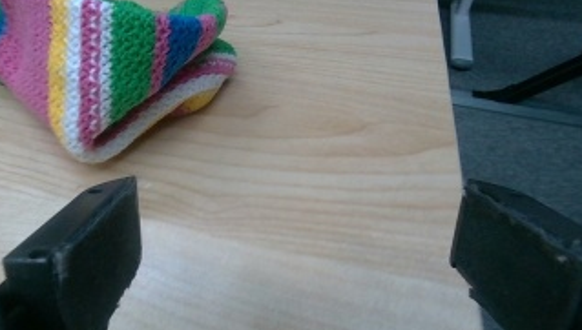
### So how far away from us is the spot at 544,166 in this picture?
The photo places the spot at 544,166 at a depth of 42.6 inches.

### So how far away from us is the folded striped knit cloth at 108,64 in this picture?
The photo places the folded striped knit cloth at 108,64 at a depth of 5.7 inches.

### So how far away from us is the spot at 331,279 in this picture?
The photo places the spot at 331,279 at a depth of 5.8 inches.

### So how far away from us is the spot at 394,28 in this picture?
The photo places the spot at 394,28 at a depth of 11.3 inches.

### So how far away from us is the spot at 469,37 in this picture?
The photo places the spot at 469,37 at a depth of 58.7 inches.

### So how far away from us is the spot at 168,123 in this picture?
The photo places the spot at 168,123 at a depth of 8.0 inches.

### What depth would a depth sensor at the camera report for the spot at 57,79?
The camera sees the spot at 57,79 at a depth of 5.8 inches.

